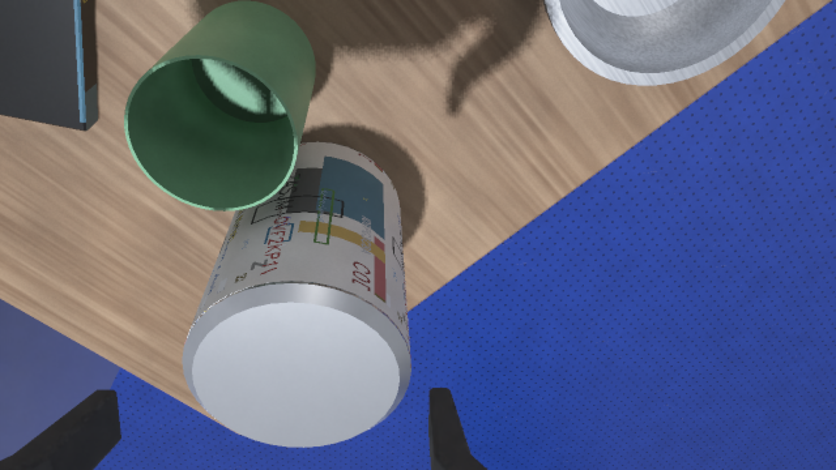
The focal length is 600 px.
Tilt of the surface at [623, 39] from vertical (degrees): 44
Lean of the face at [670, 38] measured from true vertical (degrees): 39
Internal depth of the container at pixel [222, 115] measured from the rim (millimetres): 72
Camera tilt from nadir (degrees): 33
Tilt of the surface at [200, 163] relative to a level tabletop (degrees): 90
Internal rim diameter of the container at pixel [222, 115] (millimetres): 49
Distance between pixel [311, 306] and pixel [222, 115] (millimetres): 115
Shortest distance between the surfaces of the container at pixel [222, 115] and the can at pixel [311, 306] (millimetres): 10
